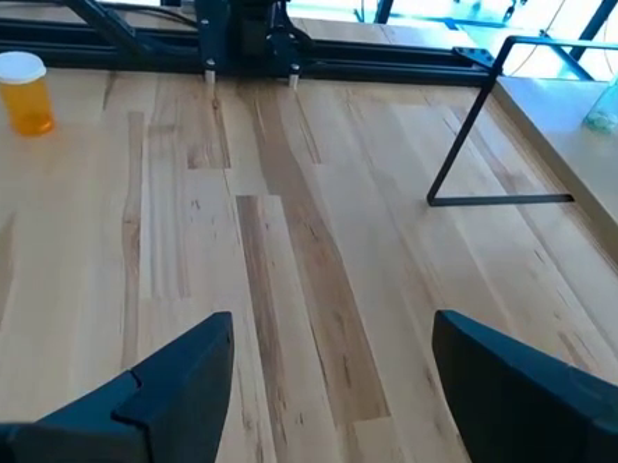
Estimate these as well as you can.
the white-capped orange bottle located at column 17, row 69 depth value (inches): 16
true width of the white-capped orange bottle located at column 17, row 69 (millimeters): 42
